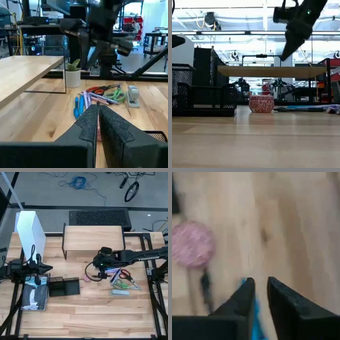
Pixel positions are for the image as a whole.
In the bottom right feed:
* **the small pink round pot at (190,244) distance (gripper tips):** 129 mm
